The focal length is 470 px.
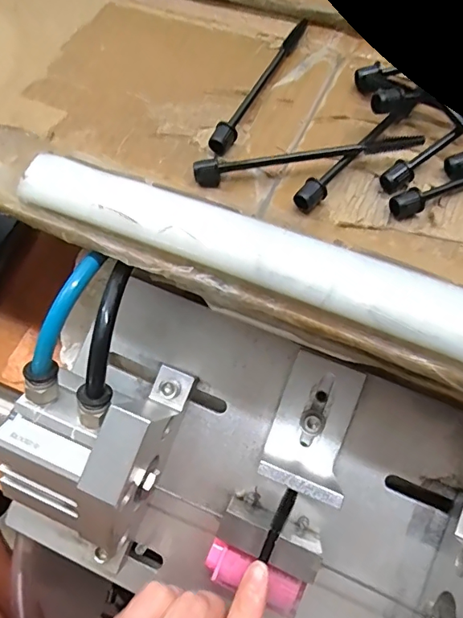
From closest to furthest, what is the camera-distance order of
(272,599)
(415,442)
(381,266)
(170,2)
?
(381,266) < (272,599) < (415,442) < (170,2)

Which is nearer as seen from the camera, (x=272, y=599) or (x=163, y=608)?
(x=163, y=608)

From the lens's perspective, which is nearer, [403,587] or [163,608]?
[163,608]

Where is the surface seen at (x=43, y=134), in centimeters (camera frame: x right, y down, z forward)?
(-9.4, -8.7, 23.4)

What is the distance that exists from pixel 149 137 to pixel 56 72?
0.247ft

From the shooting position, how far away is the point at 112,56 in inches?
10.18

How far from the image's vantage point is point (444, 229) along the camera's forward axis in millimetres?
200

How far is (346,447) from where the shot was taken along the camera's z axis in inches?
9.85

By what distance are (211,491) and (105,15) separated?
278 mm

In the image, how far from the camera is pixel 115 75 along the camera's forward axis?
0.251 m

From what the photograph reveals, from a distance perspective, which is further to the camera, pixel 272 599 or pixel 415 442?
pixel 415 442

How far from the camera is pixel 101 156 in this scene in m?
0.227

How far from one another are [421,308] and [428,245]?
4.0 cm

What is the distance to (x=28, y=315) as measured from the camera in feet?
1.196

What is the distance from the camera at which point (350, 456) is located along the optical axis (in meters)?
0.250

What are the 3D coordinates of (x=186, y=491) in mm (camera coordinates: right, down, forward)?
(-24, 100, 258)

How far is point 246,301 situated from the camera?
19.1cm

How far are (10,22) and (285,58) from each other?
16.6 cm

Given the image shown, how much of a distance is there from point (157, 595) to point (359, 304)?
5.76 inches

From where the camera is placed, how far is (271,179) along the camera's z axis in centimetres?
21.8

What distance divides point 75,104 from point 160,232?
10.7cm

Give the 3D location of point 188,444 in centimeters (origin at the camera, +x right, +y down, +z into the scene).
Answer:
(-2.4, 7.5, 26.1)

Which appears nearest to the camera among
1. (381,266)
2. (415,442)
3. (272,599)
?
(381,266)
